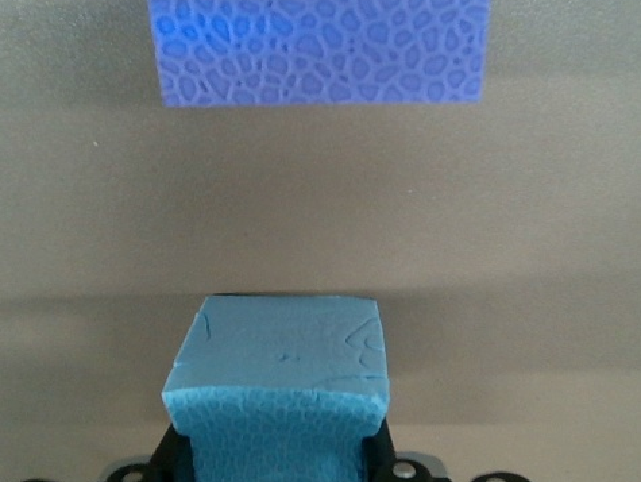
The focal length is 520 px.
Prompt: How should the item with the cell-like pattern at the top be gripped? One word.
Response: Gently

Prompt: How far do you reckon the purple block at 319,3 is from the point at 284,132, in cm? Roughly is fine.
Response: Straight line: 7 centimeters.

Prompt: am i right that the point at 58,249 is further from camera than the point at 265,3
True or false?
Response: True

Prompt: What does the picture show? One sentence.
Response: A blue-purple piece with a cell-like pattern is at the top and a teal textured block with black mounting parts is at the bottom, against a plain greyish-beige surface.

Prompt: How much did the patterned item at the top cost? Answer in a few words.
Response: Can't tell from the photo.

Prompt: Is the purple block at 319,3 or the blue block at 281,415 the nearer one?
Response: Should be the purple block.

